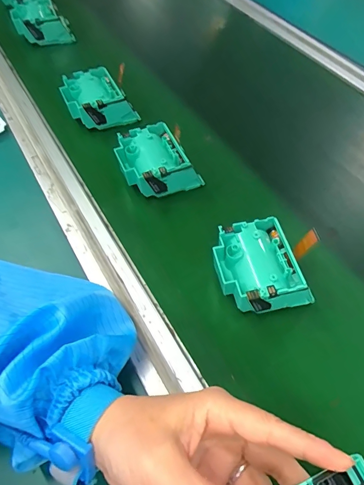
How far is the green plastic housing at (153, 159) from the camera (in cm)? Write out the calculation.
Edge pixels: (141, 127), (169, 194)
Physical size: about 7.9 cm
Apparent size = sqrt((169 - 141)^2 + (194 - 127)^2) = 73 px
Focal length: about 360 px
Distance from the camera = focal length * physical size / apparent size = 360 * 7.9 / 73 = 39.0 cm
